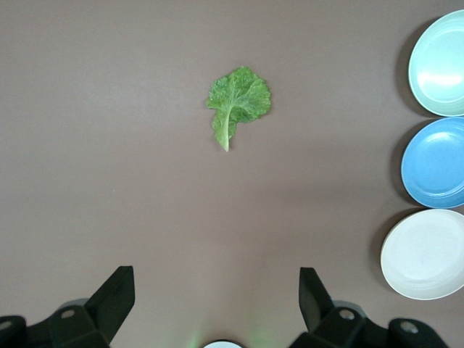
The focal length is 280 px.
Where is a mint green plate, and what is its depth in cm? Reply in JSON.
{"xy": [437, 56], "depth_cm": 55.9}
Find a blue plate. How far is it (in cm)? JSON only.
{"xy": [432, 164], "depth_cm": 60.8}
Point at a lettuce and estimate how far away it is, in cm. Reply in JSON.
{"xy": [239, 97], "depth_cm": 58.0}
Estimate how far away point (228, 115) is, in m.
0.587
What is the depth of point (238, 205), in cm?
64.5
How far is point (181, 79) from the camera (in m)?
0.589
